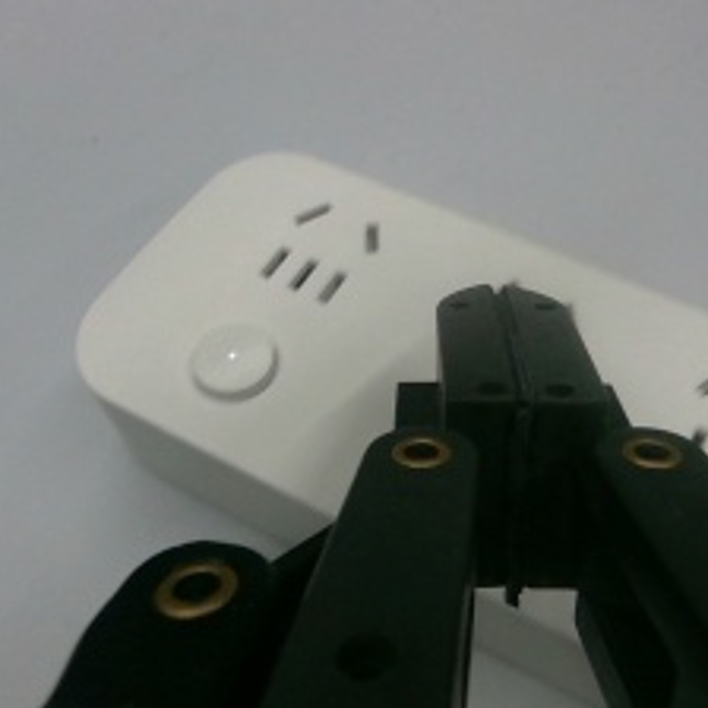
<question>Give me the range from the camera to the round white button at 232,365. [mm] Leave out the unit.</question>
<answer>121</answer>
